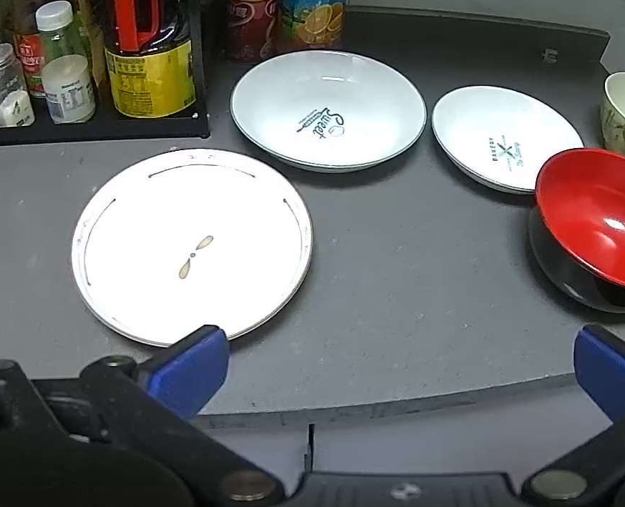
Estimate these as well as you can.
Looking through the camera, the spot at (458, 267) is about 437 millimetres away.
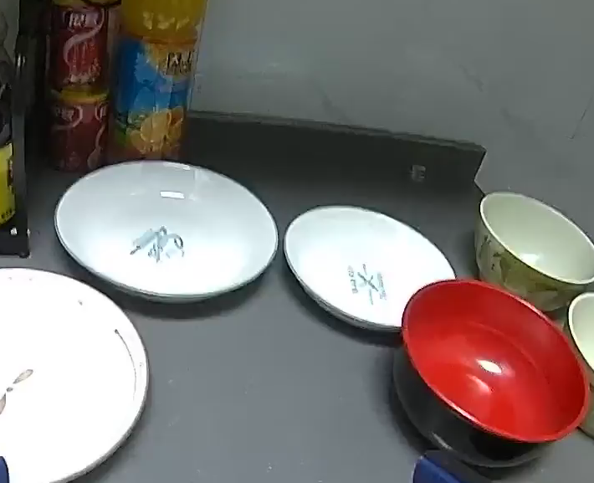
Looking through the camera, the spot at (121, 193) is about 569 millimetres away.
